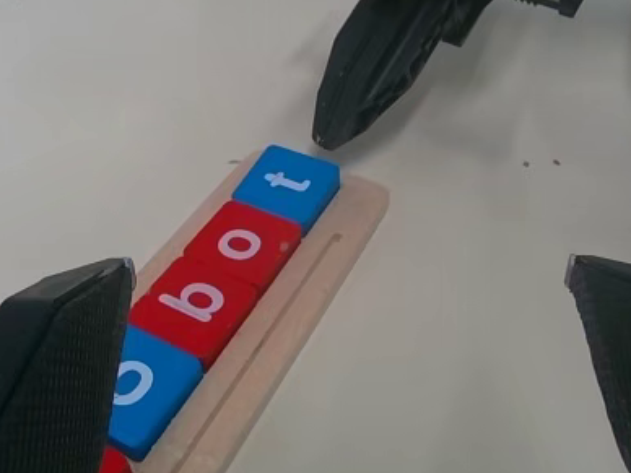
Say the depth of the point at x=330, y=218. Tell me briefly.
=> The depth at the point at x=330, y=218 is 244 mm.
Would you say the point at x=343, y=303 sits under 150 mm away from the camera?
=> No.
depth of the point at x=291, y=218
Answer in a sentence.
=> From where the picture was taken, the point at x=291, y=218 is about 230 mm away.
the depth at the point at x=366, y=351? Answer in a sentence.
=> The camera is separated from the point at x=366, y=351 by 210 mm.
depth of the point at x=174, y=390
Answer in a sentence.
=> Measured from the camera, the point at x=174, y=390 is 181 mm away.
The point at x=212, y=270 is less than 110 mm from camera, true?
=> No.
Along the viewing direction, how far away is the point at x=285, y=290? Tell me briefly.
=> The depth of the point at x=285, y=290 is 217 mm.
